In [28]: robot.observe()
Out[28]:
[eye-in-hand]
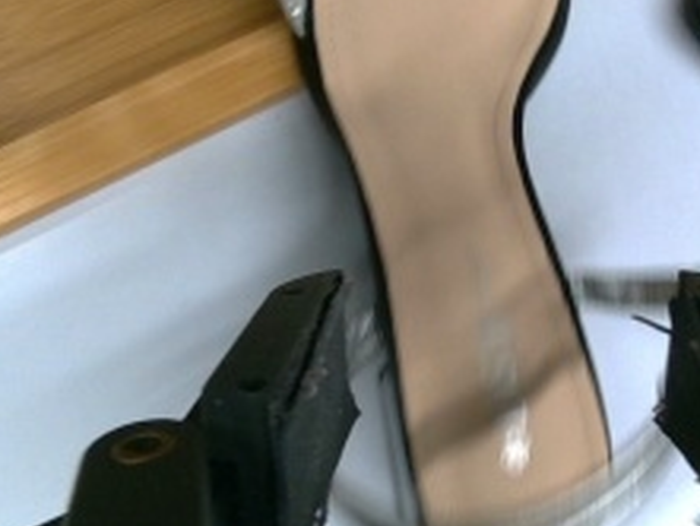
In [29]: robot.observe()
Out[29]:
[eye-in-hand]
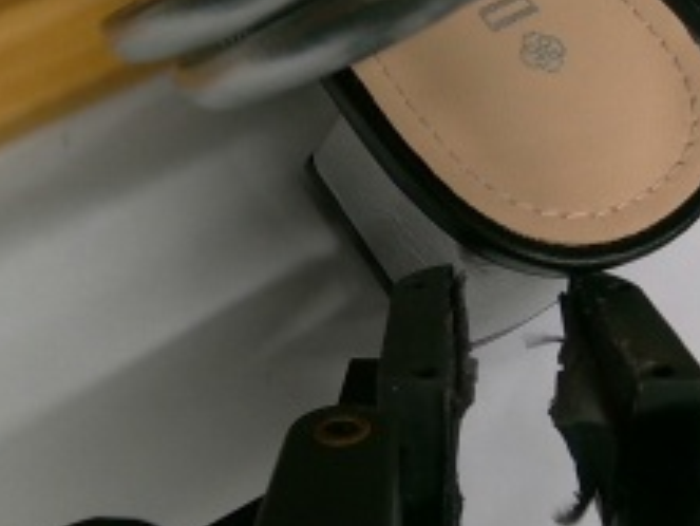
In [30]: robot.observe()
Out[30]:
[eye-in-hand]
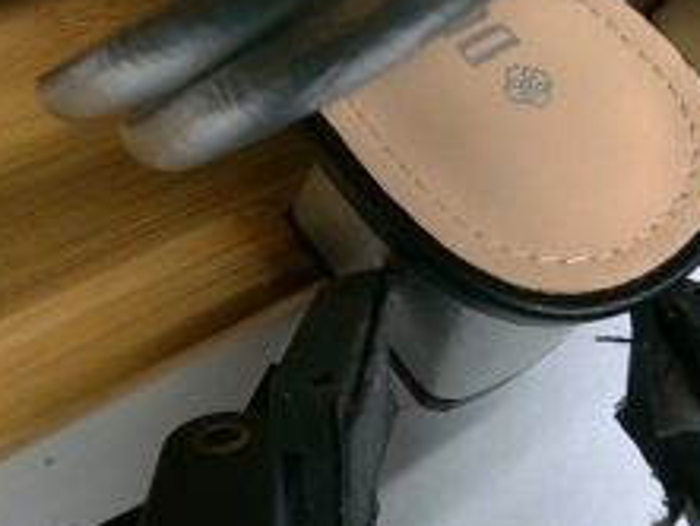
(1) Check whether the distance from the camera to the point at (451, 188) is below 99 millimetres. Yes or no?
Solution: Yes
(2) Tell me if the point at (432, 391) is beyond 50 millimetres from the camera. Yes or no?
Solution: Yes
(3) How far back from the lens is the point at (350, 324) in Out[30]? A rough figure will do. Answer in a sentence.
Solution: Along the camera's viewing axis, the point at (350, 324) in Out[30] is 84 millimetres out.
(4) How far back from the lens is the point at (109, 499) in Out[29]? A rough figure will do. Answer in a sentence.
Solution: Measured from the camera, the point at (109, 499) in Out[29] is 136 millimetres away.
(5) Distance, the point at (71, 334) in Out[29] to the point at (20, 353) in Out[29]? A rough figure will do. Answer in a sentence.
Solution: A straight line from the point at (71, 334) in Out[29] to the point at (20, 353) in Out[29] would be 9 millimetres long.
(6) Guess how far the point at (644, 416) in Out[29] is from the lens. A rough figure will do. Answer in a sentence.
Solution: The estimated depth of the point at (644, 416) in Out[29] from the camera is 71 millimetres.
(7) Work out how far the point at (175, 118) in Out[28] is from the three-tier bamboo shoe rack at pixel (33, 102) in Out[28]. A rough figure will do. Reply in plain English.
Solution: Straight-line distance, the point at (175, 118) in Out[28] to the three-tier bamboo shoe rack at pixel (33, 102) in Out[28]: 41 millimetres.
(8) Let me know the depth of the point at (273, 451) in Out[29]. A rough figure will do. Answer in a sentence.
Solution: Relative to the camera, the point at (273, 451) in Out[29] sits at a depth of 140 millimetres.
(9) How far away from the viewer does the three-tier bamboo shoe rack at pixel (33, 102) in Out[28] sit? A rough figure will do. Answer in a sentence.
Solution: The three-tier bamboo shoe rack at pixel (33, 102) in Out[28] has a depth from the camera of 219 millimetres.
